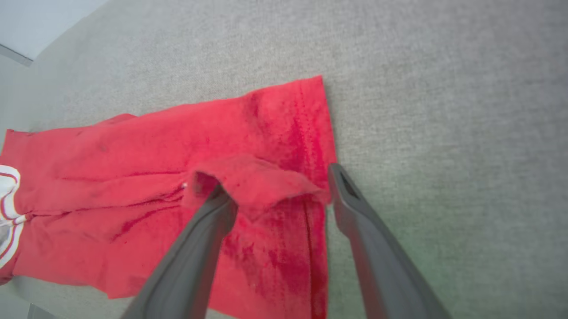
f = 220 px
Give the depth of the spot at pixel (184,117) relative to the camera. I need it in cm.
Around 13.9 cm
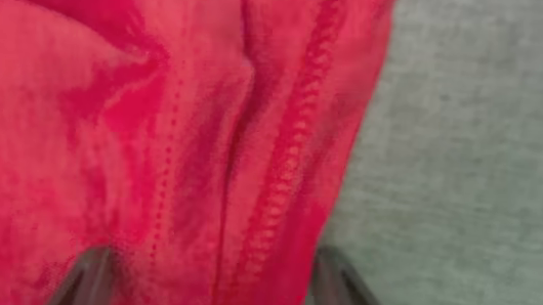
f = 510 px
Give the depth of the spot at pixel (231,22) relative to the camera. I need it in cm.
Around 9.7 cm
